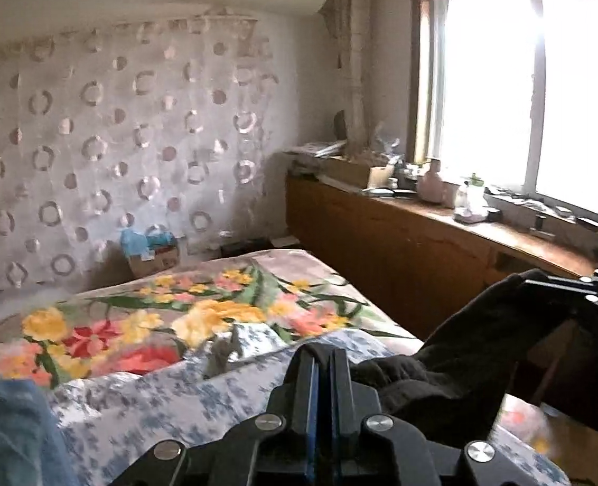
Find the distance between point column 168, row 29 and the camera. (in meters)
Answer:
1.47
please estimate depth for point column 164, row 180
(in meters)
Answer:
1.79
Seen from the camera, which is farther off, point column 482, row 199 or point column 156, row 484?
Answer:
point column 482, row 199
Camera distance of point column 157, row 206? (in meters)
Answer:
1.81
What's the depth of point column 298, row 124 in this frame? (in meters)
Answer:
2.13
